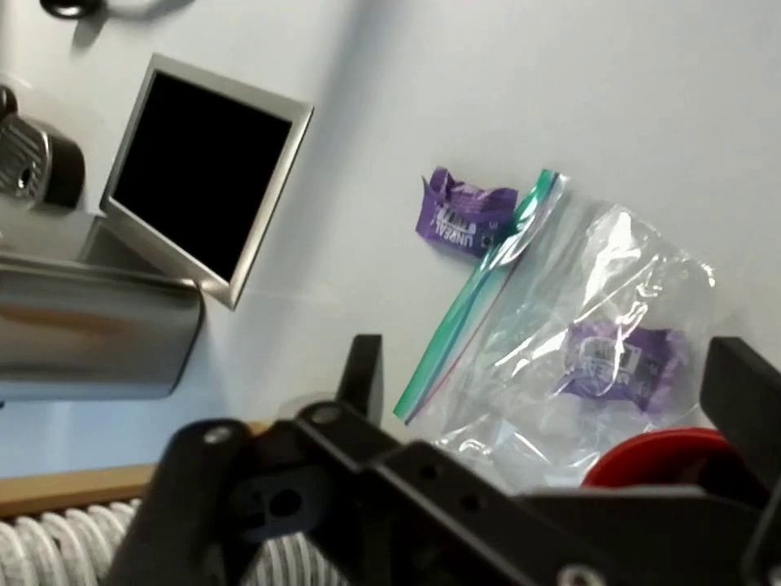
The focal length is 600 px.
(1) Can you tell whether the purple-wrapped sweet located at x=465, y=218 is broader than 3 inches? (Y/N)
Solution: N
